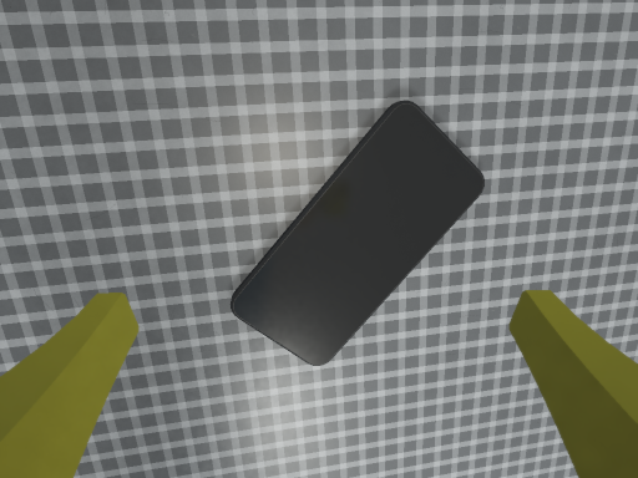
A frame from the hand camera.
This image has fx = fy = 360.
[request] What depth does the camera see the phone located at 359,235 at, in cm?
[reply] 20.3
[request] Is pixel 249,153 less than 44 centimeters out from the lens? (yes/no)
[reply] yes
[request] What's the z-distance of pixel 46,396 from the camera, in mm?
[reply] 68
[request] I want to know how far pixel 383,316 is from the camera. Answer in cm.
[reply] 23.0
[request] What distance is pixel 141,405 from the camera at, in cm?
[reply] 22.1
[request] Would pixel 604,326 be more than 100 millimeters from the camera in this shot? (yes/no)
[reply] yes
